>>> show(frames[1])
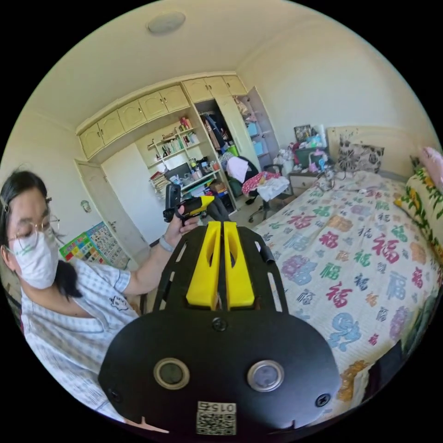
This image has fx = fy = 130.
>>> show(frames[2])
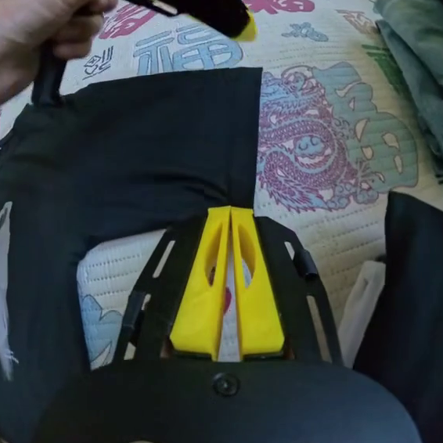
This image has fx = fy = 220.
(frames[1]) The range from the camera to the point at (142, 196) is 2.77 metres.
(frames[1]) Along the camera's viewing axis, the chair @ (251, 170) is 2.09 metres out.
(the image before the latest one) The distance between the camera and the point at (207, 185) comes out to 2.95 metres.
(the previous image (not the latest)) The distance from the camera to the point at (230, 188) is 2.75 metres.
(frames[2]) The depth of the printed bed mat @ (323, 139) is 0.22 metres.
